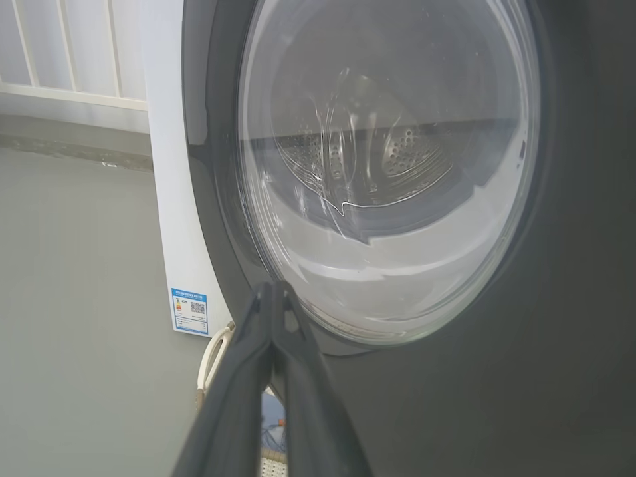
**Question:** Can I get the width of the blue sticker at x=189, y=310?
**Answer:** About 70 millimeters.

